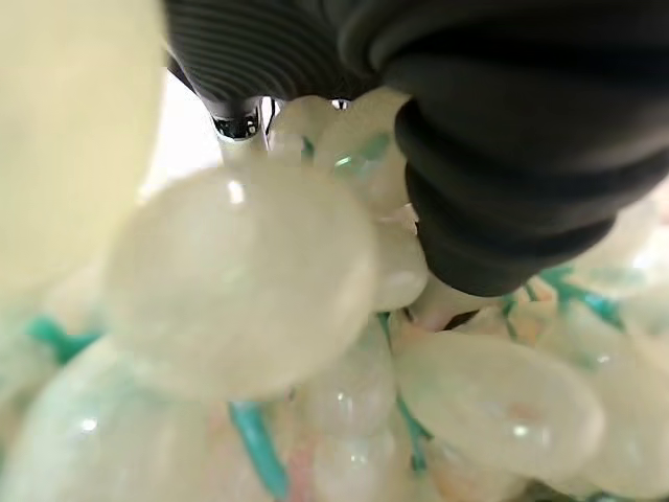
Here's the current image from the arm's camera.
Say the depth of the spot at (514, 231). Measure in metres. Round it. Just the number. 0.07
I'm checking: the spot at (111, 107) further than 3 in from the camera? yes
